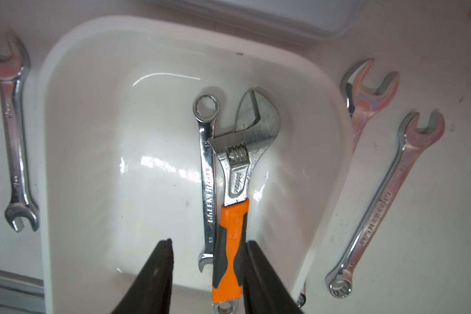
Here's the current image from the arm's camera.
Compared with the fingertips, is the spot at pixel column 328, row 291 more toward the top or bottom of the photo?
bottom

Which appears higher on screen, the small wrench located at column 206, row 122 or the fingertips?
the small wrench located at column 206, row 122

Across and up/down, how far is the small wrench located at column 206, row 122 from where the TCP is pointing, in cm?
left: 0.7 centimetres, then up: 3.0 centimetres

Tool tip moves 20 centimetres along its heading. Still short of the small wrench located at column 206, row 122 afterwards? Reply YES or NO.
NO

